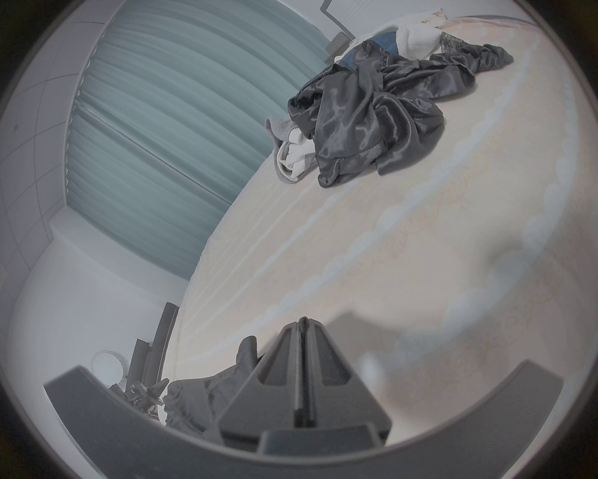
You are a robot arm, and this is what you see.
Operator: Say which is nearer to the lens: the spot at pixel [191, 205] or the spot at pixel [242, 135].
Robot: the spot at pixel [242, 135]
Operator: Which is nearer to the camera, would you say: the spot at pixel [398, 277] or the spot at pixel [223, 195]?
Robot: the spot at pixel [398, 277]
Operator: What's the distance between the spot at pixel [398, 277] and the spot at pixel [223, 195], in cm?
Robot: 171.7 cm
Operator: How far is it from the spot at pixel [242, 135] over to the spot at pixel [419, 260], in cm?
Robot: 155.2 cm
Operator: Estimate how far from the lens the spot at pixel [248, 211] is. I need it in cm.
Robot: 52.3 cm
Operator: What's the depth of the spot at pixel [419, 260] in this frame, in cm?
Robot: 8.1 cm
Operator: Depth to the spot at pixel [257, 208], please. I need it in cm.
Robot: 43.5 cm
